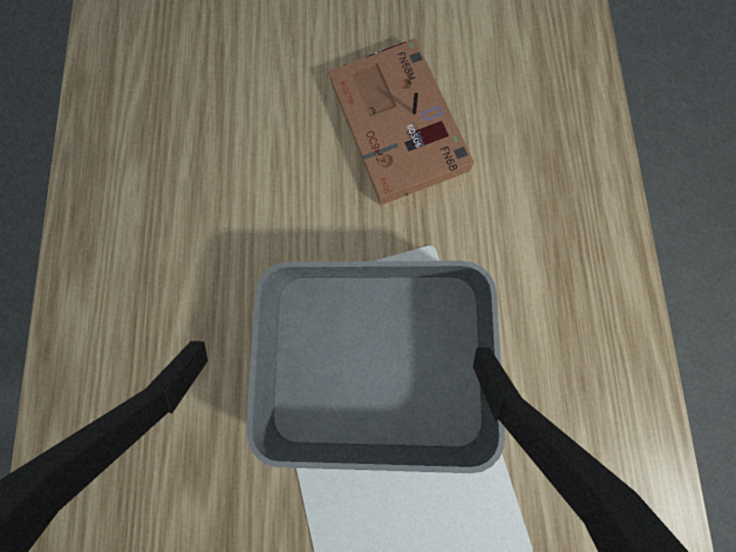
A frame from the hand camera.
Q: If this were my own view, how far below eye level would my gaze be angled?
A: 79°.
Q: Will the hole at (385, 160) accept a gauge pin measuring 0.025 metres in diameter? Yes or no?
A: No.
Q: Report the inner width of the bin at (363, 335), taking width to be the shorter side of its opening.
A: 0.185 metres.
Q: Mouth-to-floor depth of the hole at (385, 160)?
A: 0.004 metres.
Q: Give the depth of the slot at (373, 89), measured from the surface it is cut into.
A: 0.004 metres.
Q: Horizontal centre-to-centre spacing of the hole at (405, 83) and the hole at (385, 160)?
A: 0.107 metres.
